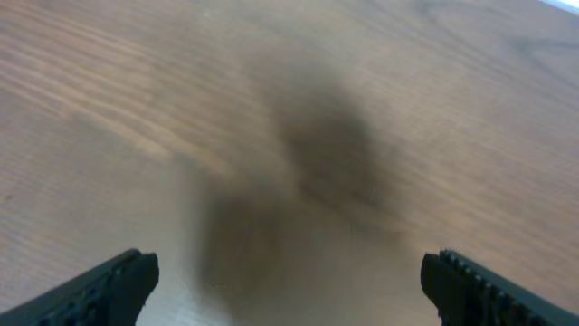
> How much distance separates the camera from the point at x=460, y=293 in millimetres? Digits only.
83
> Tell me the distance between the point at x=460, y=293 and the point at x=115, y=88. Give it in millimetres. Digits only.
250
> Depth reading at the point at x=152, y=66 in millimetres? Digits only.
236
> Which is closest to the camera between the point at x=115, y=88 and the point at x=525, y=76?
point at x=115, y=88
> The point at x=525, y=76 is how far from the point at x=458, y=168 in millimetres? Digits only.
144
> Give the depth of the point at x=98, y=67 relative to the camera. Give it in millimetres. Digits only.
229
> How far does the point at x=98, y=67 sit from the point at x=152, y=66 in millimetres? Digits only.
40
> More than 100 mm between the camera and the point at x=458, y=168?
Yes
